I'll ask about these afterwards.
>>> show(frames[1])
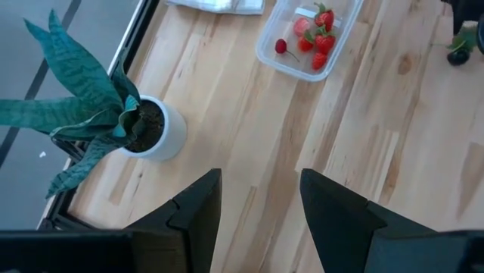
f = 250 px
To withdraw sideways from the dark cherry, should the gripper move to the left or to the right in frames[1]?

left

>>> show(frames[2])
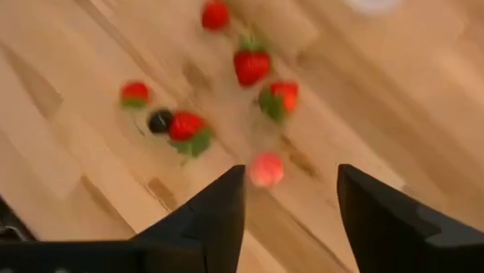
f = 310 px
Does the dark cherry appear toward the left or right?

left

